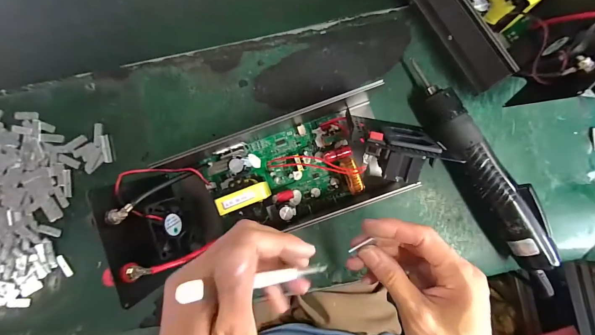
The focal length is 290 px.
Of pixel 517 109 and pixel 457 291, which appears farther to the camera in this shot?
pixel 517 109

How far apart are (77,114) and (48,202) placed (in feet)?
0.33

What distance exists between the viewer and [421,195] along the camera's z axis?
0.31 meters

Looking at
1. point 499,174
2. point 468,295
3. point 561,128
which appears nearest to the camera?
point 468,295

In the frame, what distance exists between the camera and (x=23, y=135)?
0.32m

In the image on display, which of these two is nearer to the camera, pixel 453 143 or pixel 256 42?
pixel 453 143

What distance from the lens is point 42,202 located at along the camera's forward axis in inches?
12.45

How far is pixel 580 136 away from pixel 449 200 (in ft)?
0.51

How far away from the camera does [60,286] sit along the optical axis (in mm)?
315

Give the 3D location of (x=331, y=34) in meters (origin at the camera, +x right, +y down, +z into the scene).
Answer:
(0.038, -0.146, 0.315)

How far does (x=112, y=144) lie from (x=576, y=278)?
56.3cm

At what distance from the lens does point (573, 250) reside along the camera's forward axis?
0.31m

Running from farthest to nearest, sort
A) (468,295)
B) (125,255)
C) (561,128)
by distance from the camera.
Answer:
(561,128), (125,255), (468,295)

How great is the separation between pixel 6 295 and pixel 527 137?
0.59 m

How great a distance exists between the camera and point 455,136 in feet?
0.92

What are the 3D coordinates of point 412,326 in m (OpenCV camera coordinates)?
(0.084, 0.116, 0.208)

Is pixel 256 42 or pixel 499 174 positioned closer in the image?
pixel 499 174

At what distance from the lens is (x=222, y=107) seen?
314mm

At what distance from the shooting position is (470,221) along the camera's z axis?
306 millimetres

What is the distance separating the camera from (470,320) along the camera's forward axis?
196 millimetres

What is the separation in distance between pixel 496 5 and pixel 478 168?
0.15 m

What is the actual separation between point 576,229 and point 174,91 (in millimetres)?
459

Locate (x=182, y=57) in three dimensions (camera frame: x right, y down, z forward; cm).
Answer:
(-12.9, -12.3, 32.1)
